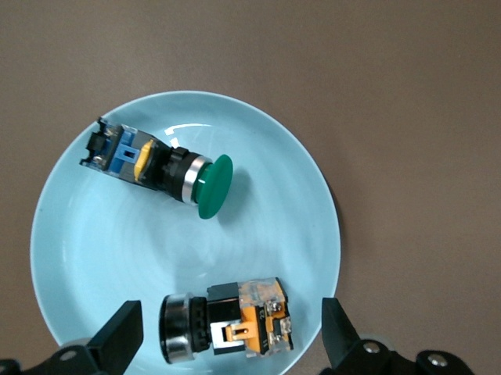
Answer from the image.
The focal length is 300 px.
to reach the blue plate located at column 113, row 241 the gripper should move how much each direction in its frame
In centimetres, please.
left 8.1cm, up 2.6cm and forward 3.5cm

